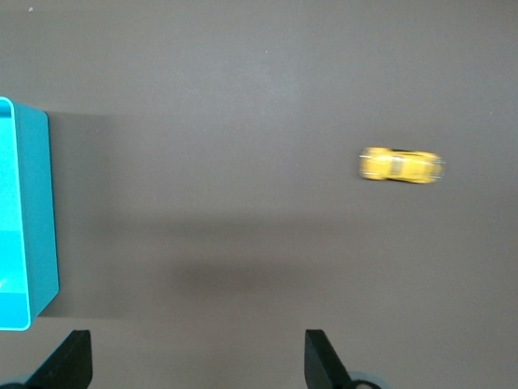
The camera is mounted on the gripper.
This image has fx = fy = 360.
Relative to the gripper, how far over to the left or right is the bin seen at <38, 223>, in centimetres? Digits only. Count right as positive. -25.9
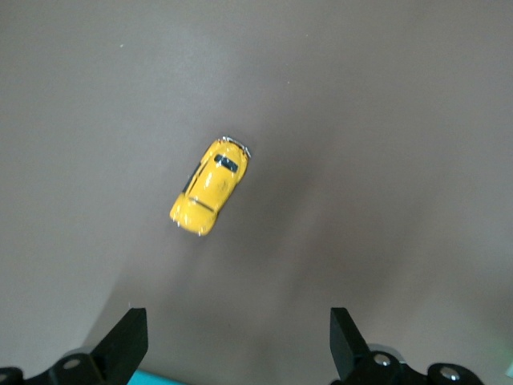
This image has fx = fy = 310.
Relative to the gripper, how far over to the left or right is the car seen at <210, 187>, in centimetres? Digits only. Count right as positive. -4.0
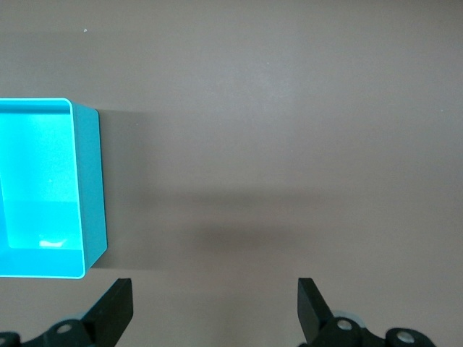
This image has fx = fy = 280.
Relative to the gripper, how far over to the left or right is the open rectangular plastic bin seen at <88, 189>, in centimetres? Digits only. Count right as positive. -26.0
